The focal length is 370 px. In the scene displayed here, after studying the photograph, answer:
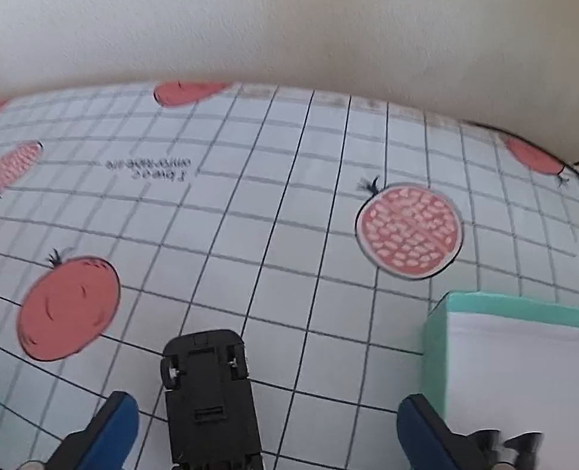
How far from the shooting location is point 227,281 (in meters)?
0.176

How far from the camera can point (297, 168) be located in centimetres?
22.3

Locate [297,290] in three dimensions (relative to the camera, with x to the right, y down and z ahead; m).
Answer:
(0.004, 0.027, 0.174)

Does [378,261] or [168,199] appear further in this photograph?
[168,199]

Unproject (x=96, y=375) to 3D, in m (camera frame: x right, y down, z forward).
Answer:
(-0.092, 0.065, 0.146)

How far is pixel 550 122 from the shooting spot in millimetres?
284

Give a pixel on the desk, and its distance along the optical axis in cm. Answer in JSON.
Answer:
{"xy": [317, 209], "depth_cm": 20.3}

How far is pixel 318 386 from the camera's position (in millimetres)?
146

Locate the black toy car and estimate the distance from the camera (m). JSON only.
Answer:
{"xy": [212, 425], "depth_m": 0.115}

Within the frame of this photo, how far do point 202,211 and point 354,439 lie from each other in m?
0.144

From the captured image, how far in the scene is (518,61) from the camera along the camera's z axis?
10.05 inches

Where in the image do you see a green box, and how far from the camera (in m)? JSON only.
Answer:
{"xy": [436, 351], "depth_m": 0.133}

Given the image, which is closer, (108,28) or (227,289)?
(227,289)

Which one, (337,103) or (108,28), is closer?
(337,103)

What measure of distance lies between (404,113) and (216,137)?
0.141 metres

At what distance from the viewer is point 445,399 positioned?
11.2cm

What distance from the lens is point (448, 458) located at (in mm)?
69

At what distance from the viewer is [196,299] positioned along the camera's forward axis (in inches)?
6.73

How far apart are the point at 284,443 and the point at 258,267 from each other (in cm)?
8.6

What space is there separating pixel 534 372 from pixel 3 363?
0.926ft
